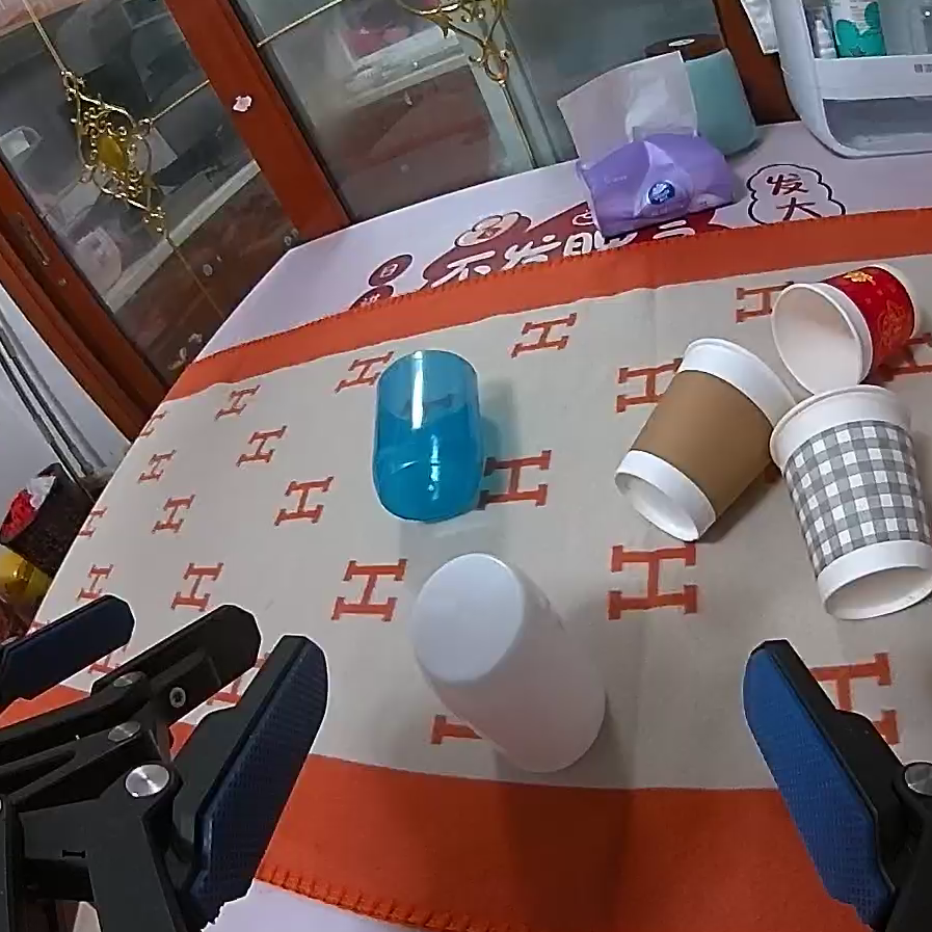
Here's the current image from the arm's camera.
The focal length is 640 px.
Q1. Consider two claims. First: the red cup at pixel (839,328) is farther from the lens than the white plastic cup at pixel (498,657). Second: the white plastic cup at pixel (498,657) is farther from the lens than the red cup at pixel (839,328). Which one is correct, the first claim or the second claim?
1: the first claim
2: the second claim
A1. 1

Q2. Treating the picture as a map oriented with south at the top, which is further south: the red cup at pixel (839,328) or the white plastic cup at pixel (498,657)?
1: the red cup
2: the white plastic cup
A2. 1

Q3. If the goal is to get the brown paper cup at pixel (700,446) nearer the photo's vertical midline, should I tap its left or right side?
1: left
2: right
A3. 2

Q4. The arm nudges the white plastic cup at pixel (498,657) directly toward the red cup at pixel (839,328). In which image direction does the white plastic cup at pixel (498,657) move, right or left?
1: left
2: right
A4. 2

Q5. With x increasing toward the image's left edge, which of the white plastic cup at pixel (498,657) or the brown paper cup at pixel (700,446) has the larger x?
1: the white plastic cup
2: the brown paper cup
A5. 1

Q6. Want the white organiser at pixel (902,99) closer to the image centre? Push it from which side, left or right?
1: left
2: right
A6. 2

